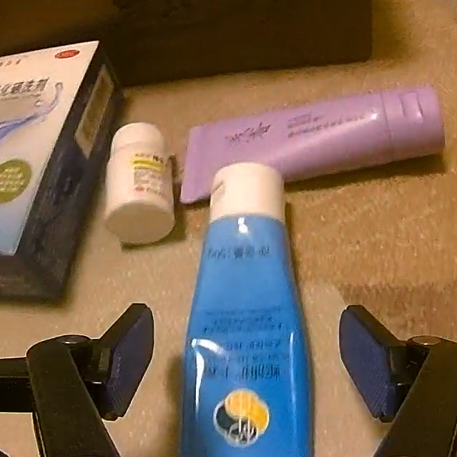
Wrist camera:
**Suppose a hand passes sideways just in front of the lens, blocking the purple tube earlier than the small white bottle at (137, 185). From which side, left or right, did it enter?**
right

**After a 90-degree clockwise rotation of the image, is the small white bottle at (137, 185) positioned above or below the white cap at (244, 188)?**
above

**To slide the purple tube horizontally in the image until it touches the white cap at (244, 188), which way does the purple tube move, left or right?**
left

